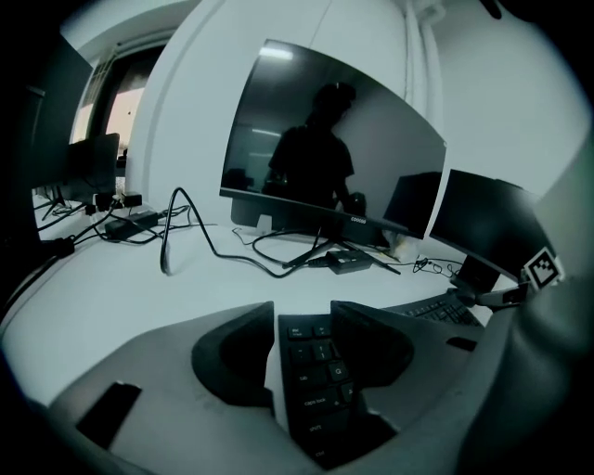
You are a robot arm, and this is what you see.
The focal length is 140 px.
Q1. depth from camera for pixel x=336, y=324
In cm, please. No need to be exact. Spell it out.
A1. Nine centimetres

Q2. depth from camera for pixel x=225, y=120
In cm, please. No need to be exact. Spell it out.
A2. Thirty-four centimetres

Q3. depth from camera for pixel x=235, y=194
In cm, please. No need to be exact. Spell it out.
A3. Twenty-five centimetres

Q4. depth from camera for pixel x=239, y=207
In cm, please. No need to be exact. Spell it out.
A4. Thirty-five centimetres

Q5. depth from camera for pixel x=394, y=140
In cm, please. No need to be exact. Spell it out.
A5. Twenty-seven centimetres

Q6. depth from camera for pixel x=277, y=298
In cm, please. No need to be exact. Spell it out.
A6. Nineteen centimetres

